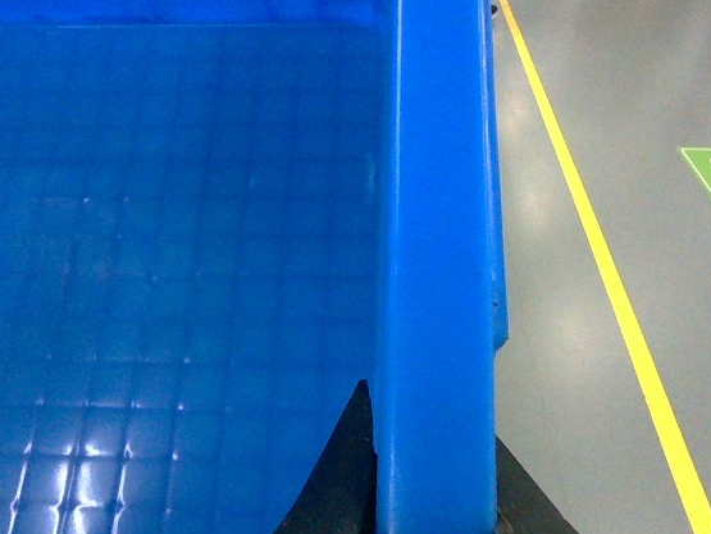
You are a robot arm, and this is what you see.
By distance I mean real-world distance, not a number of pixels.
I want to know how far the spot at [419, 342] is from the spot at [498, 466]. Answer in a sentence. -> The actual distance between the spot at [419, 342] and the spot at [498, 466] is close to 1.9 centimeters.
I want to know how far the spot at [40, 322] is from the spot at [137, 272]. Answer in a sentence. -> The actual distance between the spot at [40, 322] and the spot at [137, 272] is close to 5.0 centimeters.
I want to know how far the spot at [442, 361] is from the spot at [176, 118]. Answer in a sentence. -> The actual distance between the spot at [442, 361] and the spot at [176, 118] is close to 24.3 centimeters.
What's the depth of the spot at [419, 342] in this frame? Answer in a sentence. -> In camera coordinates, the spot at [419, 342] has a depth of 7.1 centimeters.
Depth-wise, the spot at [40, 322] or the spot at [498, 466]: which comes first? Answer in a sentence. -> Of the spot at [40, 322] and the spot at [498, 466], the camera is closer to the spot at [498, 466].
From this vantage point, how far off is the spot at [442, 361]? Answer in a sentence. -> In camera coordinates, the spot at [442, 361] has a depth of 7.0 centimeters.
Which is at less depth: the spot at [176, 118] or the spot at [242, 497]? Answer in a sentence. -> When the spot at [176, 118] and the spot at [242, 497] are compared by distance to the camera, the closer is the spot at [242, 497].
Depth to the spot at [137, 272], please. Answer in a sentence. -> The spot at [137, 272] is at a depth of 24.7 centimeters.
